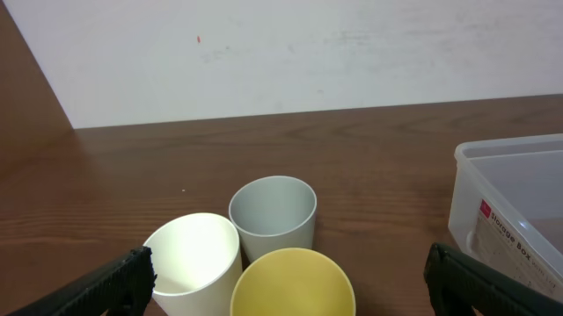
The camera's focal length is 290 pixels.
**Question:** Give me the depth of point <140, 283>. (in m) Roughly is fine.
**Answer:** About 0.08 metres.

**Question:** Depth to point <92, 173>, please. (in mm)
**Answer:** About 486 millimetres.

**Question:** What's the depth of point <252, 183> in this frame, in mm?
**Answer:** About 279 millimetres.

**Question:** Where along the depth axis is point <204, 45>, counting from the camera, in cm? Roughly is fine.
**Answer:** About 54 centimetres.

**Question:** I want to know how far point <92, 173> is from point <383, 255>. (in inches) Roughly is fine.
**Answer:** About 19 inches.

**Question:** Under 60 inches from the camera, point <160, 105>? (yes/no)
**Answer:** Yes.

